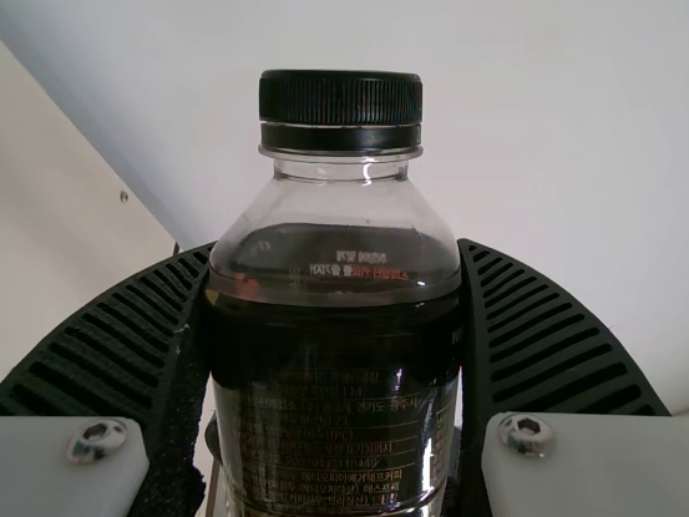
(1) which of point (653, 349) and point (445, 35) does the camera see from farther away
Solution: point (653, 349)
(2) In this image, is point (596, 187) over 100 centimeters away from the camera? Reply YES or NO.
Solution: NO
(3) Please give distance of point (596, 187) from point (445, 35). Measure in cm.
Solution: about 30.8 centimeters
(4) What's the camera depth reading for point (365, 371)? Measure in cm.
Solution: about 9.7 centimeters
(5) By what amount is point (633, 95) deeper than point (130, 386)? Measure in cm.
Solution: about 41.7 centimeters
